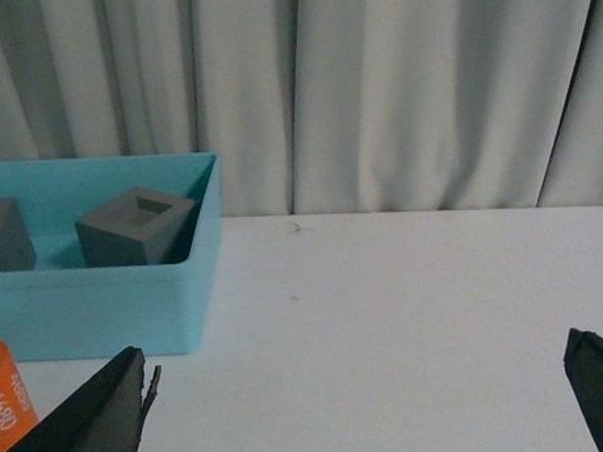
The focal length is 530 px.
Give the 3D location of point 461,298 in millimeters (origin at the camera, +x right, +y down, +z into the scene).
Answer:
(164, 75, 537)

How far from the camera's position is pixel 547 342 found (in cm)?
48.1

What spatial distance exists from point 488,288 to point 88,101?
1.606ft

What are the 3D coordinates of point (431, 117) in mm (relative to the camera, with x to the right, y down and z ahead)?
(154, -129, 626)

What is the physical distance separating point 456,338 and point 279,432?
19.2 centimetres

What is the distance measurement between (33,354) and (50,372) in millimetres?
24

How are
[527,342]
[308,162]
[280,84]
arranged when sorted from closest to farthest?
[527,342], [280,84], [308,162]

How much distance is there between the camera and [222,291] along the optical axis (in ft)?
1.814

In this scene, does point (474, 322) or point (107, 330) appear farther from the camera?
point (474, 322)

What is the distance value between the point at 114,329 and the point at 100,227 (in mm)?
109

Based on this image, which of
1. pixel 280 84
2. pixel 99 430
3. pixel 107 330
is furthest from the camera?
pixel 280 84

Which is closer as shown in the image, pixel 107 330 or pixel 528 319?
pixel 107 330

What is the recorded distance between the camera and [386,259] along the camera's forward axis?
1.965ft

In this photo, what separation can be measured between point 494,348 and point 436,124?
28.3 cm

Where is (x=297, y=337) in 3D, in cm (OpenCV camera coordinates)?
(-0.4, 10.4, 49.0)

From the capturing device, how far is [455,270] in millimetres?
582

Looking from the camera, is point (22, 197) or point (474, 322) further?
point (22, 197)

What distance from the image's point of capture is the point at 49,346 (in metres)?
0.451

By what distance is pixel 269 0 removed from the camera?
0.554m

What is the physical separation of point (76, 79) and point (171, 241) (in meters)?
0.225

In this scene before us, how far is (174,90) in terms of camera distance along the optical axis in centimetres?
59.4

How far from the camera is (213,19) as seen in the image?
550mm

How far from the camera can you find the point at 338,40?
55.5 centimetres
